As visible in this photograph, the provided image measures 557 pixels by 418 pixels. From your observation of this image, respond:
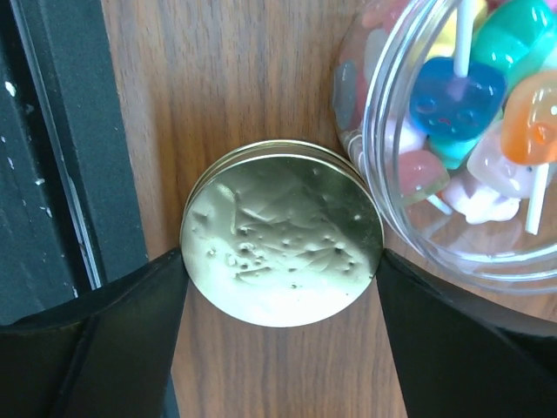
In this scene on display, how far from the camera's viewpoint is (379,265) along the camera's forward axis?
144 mm

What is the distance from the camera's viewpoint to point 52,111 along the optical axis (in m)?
0.124

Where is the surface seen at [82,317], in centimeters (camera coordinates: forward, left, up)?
(7.6, 4.6, -2.3)

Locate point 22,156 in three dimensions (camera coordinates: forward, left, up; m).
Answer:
(0.128, 0.100, 0.022)

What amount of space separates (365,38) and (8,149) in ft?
0.435

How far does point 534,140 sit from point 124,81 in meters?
0.127

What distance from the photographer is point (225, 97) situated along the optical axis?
12.3cm

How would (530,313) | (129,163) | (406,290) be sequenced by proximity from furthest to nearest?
(530,313)
(129,163)
(406,290)

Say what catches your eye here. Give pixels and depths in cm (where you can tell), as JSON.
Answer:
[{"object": "round gold metal lid", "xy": [281, 233], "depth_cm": 13.2}, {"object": "clear round plastic jar", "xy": [383, 187]}, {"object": "wooden counter", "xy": [261, 78], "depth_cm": 12.1}]

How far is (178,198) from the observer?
0.459 feet

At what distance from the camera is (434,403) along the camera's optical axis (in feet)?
0.299

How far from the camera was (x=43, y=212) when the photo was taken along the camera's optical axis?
139mm

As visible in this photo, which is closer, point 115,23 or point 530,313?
point 115,23

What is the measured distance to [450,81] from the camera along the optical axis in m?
0.080

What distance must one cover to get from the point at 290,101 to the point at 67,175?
0.093 metres

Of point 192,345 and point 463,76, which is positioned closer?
point 463,76

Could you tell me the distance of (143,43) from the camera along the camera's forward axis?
4.51 inches

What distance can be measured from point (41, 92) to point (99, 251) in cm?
6.7
